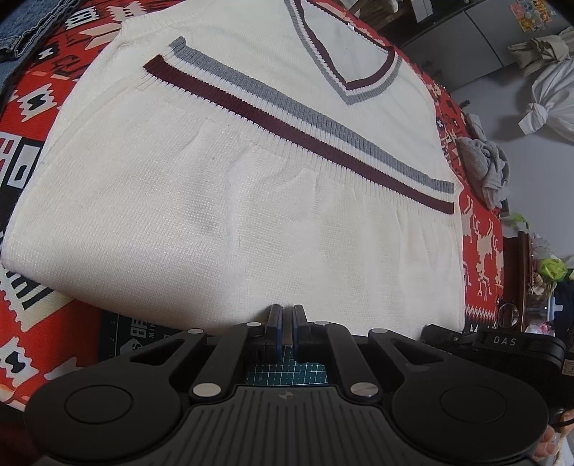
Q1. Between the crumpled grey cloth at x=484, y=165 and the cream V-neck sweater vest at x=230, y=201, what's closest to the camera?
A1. That's the cream V-neck sweater vest.

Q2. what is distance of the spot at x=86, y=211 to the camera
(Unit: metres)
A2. About 0.113 m.

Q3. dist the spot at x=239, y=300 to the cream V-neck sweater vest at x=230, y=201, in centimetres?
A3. Roughly 5.8 cm in a straight line.

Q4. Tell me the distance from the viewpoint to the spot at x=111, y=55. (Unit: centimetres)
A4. The camera is 11.8 cm from the spot at x=111, y=55.

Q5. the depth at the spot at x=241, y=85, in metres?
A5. 0.168 m, roughly.

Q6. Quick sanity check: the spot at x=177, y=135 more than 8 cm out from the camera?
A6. Yes

